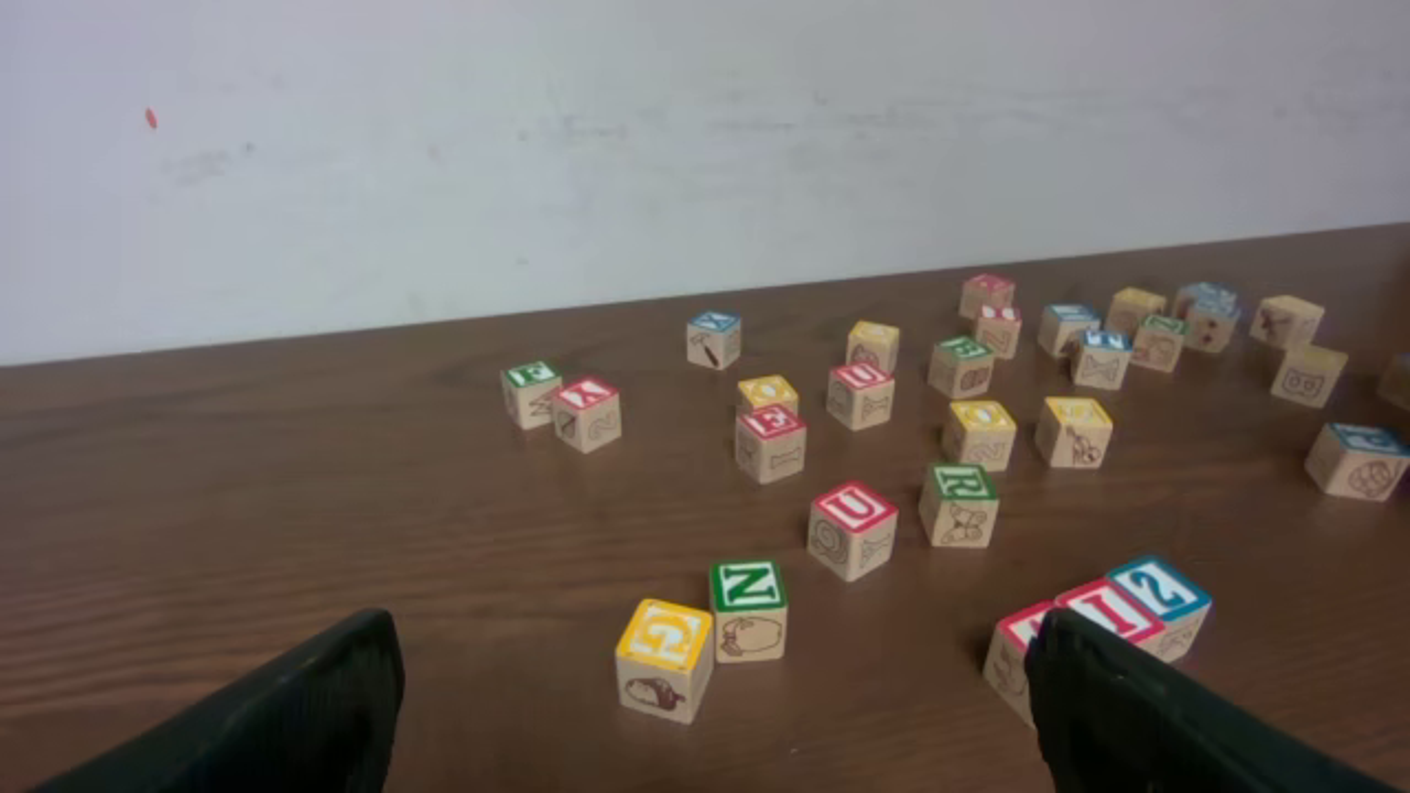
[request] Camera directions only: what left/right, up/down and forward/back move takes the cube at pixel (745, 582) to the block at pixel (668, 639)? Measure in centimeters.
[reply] left 3.0, then down 1.5, then back 2.6
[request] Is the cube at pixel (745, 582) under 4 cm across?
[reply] yep
